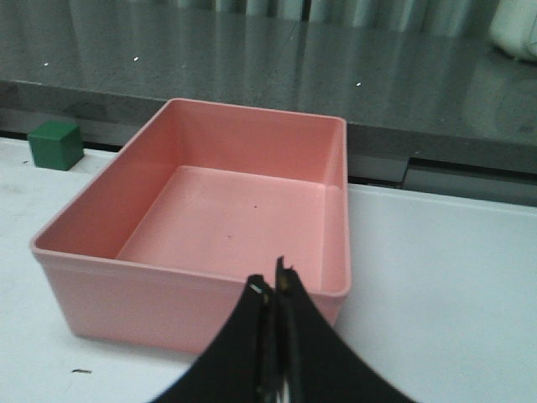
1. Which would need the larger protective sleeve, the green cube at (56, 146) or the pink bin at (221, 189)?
the pink bin
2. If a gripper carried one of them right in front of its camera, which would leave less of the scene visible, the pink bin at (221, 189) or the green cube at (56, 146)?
the pink bin
